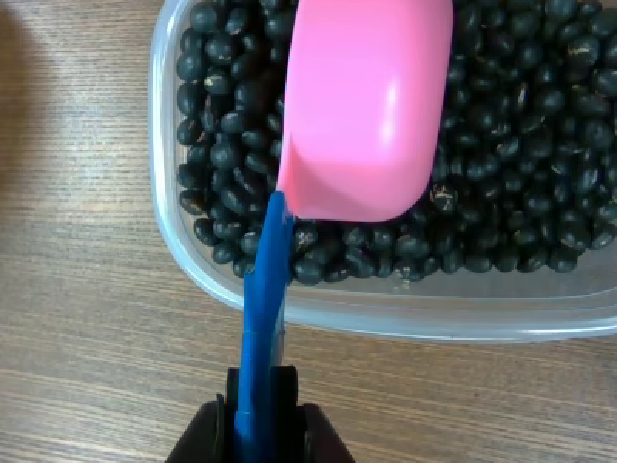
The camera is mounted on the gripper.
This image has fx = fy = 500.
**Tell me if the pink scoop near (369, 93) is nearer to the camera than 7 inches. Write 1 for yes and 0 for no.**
1

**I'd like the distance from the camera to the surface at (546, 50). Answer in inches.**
6.9

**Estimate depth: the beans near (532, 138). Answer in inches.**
6.9

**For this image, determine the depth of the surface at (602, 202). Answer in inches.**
6.6

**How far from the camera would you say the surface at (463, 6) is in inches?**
6.6

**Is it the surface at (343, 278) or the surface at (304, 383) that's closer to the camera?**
surface at (343, 278)

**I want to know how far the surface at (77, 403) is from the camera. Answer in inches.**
9.9

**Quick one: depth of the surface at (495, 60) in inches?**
6.8

